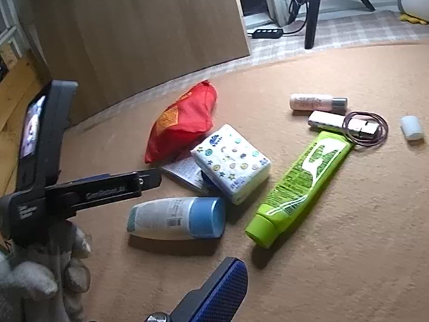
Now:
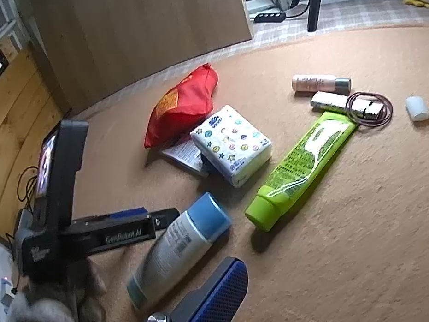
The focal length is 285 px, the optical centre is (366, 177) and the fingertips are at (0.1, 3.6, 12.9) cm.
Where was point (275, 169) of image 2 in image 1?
[274, 188]
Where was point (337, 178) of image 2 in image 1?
[334, 196]
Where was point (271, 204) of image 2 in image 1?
[270, 222]
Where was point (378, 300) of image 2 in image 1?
[374, 314]
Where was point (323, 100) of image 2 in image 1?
[320, 119]
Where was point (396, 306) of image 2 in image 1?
[391, 319]
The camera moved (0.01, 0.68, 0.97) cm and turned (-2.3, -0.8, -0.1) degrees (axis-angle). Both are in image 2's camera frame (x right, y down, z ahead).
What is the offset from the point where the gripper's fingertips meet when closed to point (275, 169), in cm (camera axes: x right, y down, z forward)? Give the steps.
In image 1: (274, 188)
Lens distortion: small
Corrected for the turn = (274, 188) rotated by (2.3, 0.8, 0.1) degrees = (278, 176)
Shift in y = 176 - 169 = 7 px, too small to triangulate
Estimated depth ~ 26.3 cm
Right of the camera ~ -8.7 cm
Down from the camera ~ -0.8 cm
From the fingertips = (right, down, depth) - fingertips = (-8.7, -0.8, 26.3) - (0.1, 3.6, 12.9) = (-8.8, -4.4, 13.4) cm
Between the fingers? no
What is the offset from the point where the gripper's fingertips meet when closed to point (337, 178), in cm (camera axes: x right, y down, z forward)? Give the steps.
In image 1: (334, 196)
Lens distortion: small
Corrected for the turn = (334, 196) rotated by (2.3, 0.8, 0.1) degrees = (338, 184)
Shift in y = 184 - 178 = 6 px, too small to triangulate
Estimated depth ~ 26.8 cm
Right of the camera = (x - centre x) * depth / focal length = (337 - 366) * 26.8 / 285 = -2.7 cm
Down from the camera = (y - centre y) * depth / focal length = (178 - 177) * 26.8 / 285 = 0.1 cm
From the fingertips = (right, down, depth) - fingertips = (-2.7, 0.1, 26.8) - (0.1, 3.6, 12.9) = (-2.8, -3.5, 13.9) cm
Between the fingers? no
